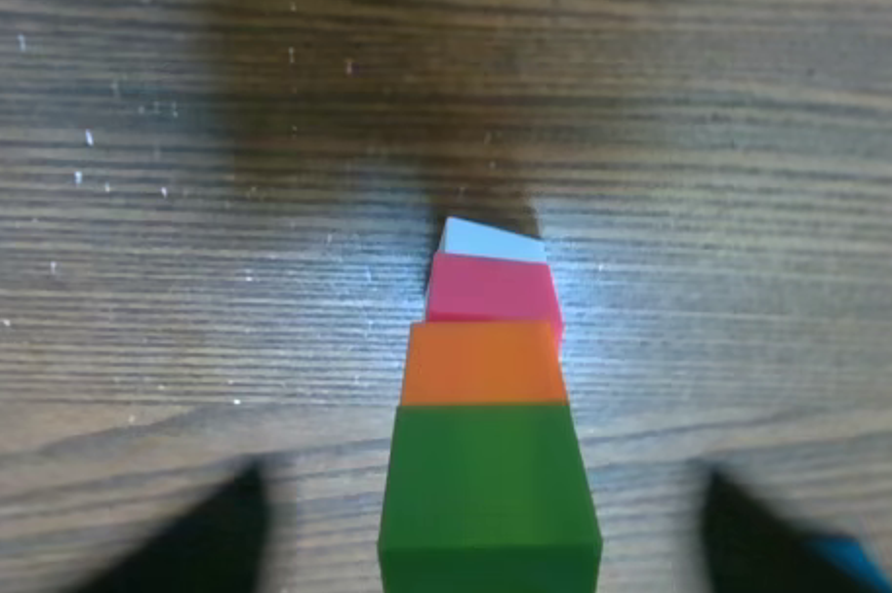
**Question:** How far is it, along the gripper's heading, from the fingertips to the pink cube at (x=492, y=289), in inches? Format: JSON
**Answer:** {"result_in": 1.6}

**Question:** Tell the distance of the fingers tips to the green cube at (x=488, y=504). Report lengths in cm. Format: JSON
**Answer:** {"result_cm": 2.2}

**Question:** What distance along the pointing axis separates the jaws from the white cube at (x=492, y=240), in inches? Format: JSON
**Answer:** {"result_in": 3.0}

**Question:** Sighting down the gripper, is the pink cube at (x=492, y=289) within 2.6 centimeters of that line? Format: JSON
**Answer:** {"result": true}

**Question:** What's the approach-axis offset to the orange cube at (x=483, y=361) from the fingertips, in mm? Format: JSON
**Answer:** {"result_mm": 14}

